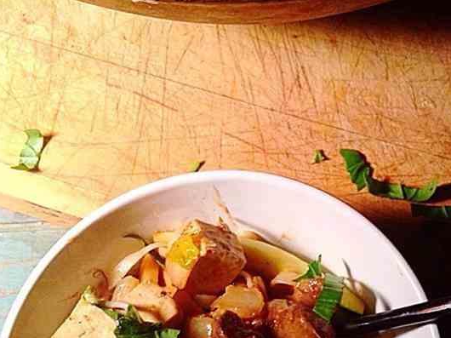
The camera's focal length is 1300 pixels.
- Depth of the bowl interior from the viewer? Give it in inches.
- 18.7 inches
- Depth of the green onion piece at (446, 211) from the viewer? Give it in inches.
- 19.8 inches
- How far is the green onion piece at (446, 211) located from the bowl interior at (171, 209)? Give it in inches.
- 4.2 inches
